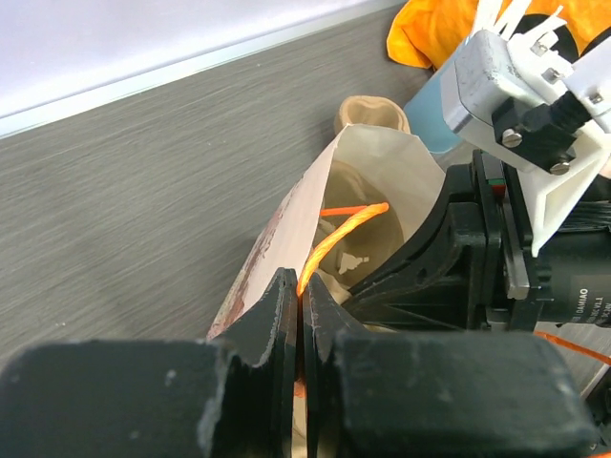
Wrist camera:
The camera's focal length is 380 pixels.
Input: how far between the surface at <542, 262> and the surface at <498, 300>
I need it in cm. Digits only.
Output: 2.8
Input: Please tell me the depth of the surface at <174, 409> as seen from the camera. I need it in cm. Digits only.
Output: 3.0
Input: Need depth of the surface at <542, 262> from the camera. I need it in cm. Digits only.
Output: 15.4
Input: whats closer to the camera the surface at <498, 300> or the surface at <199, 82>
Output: surface at <498, 300>
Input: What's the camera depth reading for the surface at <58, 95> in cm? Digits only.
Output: 46.9
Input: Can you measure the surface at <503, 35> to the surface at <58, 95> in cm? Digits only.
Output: 59.0
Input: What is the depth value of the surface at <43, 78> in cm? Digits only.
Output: 44.2
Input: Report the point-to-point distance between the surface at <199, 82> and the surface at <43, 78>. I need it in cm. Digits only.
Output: 18.6
